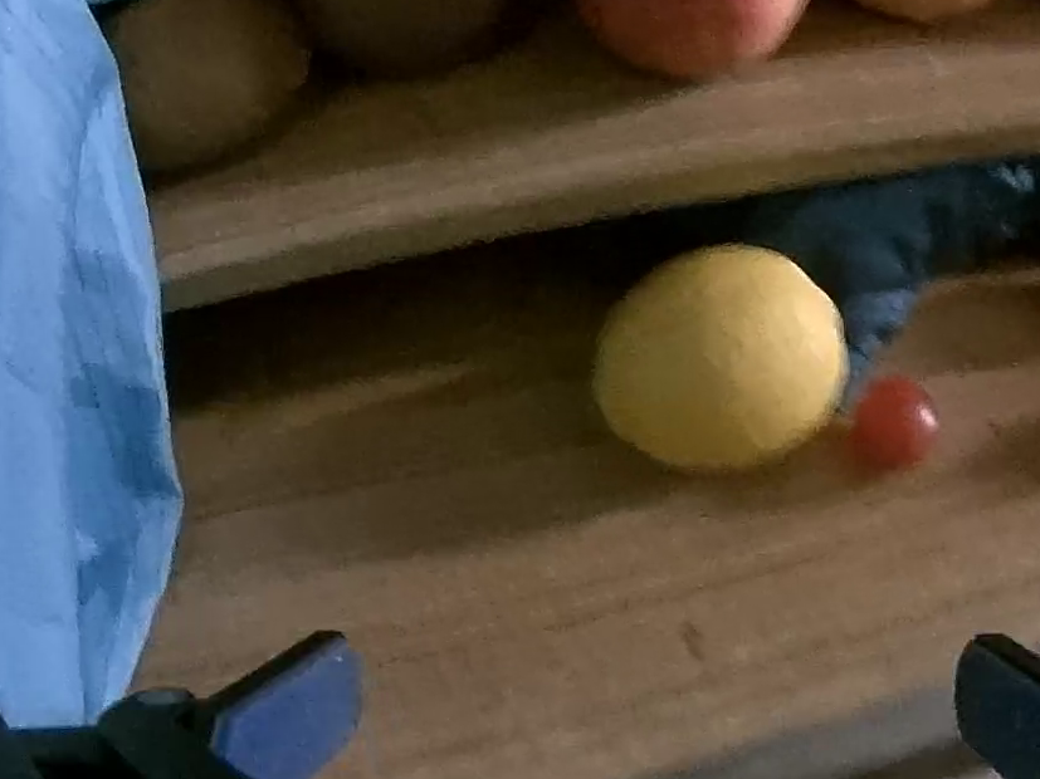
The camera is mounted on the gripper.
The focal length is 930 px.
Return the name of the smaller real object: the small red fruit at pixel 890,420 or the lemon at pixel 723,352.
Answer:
The small red fruit
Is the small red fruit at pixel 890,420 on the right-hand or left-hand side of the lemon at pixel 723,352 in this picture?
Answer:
Right
